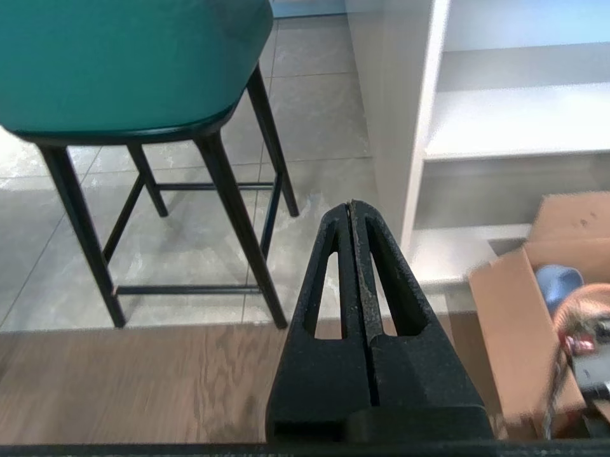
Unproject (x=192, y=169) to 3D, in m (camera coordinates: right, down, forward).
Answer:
(-0.385, -0.206, 1.416)

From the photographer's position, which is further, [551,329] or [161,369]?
[161,369]

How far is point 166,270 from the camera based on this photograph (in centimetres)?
112.0

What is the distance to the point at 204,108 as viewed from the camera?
571 mm

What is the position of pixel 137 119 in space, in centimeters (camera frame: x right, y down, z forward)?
(-22.7, -14.9, 56.1)

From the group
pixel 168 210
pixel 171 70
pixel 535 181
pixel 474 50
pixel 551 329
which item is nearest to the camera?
pixel 171 70

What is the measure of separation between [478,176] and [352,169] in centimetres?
41.2

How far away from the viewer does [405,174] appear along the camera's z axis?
0.714 metres

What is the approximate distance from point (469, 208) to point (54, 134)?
2.922ft

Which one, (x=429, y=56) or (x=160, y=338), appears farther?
(x=160, y=338)

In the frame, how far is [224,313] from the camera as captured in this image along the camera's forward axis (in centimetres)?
101.4

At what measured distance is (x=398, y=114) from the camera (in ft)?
2.433

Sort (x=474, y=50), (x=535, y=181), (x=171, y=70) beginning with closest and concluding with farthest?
1. (x=171, y=70)
2. (x=474, y=50)
3. (x=535, y=181)

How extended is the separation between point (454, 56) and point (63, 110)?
2.372ft

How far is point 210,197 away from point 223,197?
0.611 m

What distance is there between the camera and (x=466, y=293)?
0.989m

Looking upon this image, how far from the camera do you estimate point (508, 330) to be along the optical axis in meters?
0.727

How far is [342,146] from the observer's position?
143.8 centimetres

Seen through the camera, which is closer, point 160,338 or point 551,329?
point 551,329

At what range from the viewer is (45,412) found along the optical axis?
88.4 cm

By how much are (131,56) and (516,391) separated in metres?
0.751

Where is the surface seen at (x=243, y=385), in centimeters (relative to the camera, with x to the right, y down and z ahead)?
(-13.2, 34.0, 88.8)

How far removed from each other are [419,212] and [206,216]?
2.067 ft
